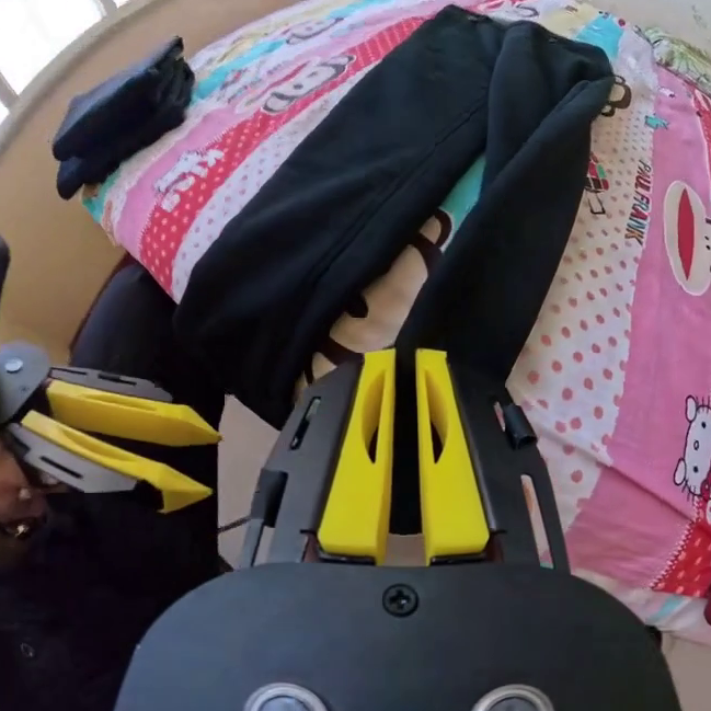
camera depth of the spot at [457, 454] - 2.9 inches
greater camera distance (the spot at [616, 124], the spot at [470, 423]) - the spot at [616, 124]
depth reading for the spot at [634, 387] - 6.1 inches
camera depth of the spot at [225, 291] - 9.1 inches
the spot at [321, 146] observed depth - 10.3 inches
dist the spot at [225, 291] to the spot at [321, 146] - 6.7 inches
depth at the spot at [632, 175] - 8.6 inches
